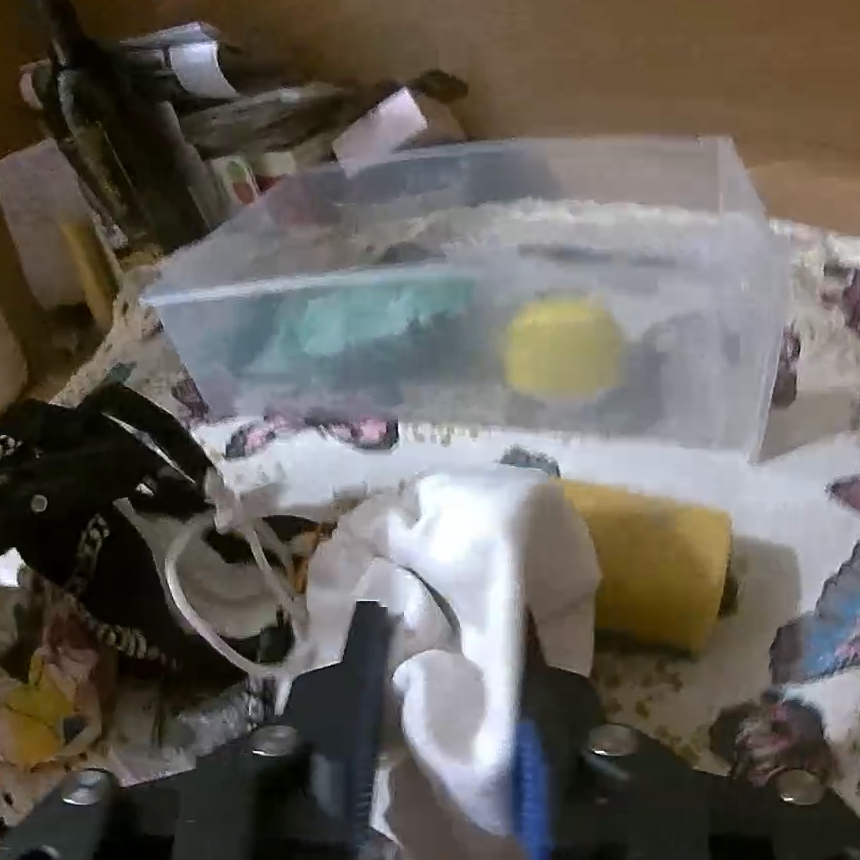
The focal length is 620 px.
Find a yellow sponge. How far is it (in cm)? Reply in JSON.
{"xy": [660, 553], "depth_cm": 14.8}
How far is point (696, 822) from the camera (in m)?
0.059
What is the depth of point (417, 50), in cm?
38.7
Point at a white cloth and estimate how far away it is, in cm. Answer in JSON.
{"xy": [454, 553], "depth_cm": 11.3}
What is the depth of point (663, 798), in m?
0.064
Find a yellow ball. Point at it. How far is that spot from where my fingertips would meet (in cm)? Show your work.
Where the fingertips would meet: pixel (442, 642), depth ~ 12.9 cm
Yellow ball: pixel (565, 341), depth ~ 20.3 cm
Forward = object depth - fingertip depth = 20.3 - 12.9 = 7.4 cm
Right of the fingertips ~ 4.2 cm
Down from the fingertips ~ -8.1 cm
Straight-line distance = sqrt(forward**2 + right**2 + down**2) = sqrt(7.4**2 + 4.2**2 + (-8.1)**2) = 11.7 cm
